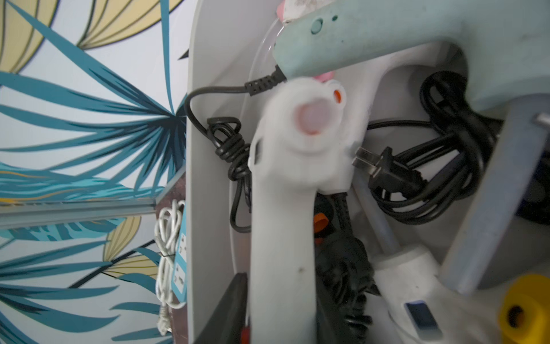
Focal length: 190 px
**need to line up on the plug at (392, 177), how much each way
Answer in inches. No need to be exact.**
3 inches to the right; 1 inch up

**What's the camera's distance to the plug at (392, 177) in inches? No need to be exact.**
about 5 inches

